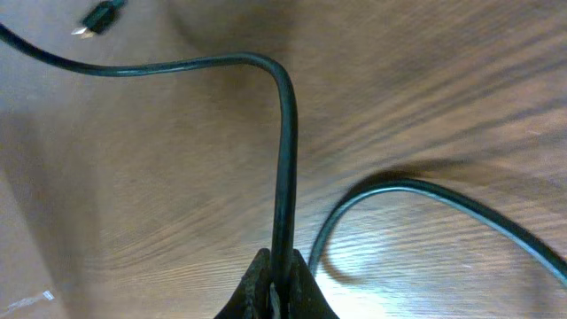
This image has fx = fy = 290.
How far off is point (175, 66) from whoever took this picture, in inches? 7.1 inches
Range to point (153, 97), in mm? 220 millimetres
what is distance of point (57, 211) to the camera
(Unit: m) 0.460 metres
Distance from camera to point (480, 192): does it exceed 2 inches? yep
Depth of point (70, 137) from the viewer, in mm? 347 millimetres
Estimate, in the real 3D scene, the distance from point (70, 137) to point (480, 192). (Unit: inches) 16.2 inches
